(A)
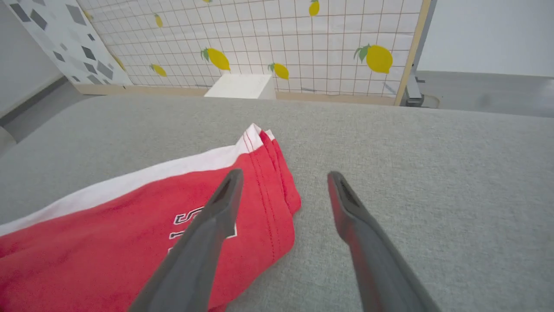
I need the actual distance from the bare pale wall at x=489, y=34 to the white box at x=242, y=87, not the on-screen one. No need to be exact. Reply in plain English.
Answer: ~84cm
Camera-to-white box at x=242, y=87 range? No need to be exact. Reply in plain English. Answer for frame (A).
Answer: It's 80cm away.
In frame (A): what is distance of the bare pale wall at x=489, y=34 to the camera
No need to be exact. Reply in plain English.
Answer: Around 66cm.
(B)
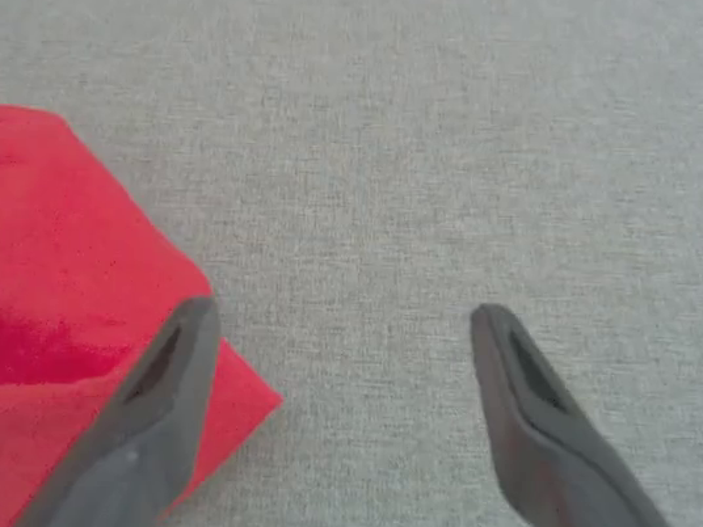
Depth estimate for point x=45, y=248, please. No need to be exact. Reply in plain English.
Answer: The depth is 17cm.
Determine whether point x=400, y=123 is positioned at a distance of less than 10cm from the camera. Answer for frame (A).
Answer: no
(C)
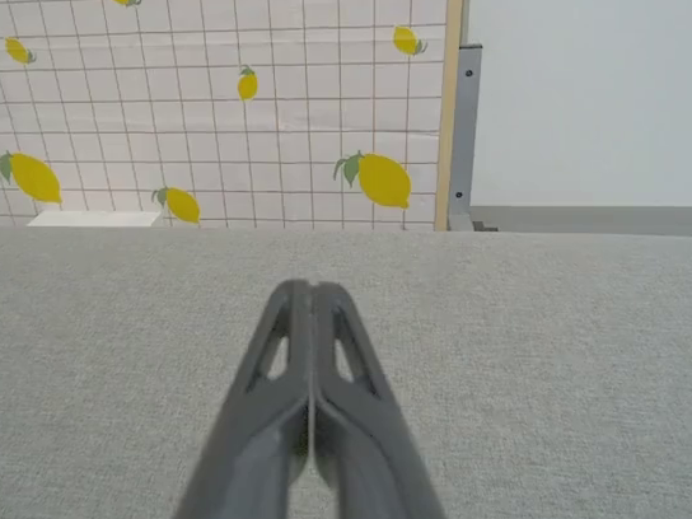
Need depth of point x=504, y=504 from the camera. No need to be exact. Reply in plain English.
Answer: Around 25cm.
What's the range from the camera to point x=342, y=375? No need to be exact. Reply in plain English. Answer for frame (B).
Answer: Maybe 18cm.
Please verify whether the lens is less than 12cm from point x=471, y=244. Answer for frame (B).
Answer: no
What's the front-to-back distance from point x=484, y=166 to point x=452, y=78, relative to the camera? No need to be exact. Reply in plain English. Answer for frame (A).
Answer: Depth difference is 60cm.
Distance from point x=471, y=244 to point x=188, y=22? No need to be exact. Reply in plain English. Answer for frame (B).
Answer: Close to 17cm.
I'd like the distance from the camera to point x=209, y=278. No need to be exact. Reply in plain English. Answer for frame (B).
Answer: The camera is 20cm from point x=209, y=278.
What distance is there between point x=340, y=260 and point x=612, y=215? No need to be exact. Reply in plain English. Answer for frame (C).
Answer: They're about 87cm apart.
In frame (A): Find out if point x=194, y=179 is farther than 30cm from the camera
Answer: no
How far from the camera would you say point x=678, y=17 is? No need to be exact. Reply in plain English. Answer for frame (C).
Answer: Around 99cm.
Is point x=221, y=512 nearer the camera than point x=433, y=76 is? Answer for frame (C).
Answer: yes
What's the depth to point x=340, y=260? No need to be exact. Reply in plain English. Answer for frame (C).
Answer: About 43cm.
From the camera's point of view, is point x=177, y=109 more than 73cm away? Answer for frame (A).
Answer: no
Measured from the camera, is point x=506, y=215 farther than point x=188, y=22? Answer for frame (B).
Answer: no
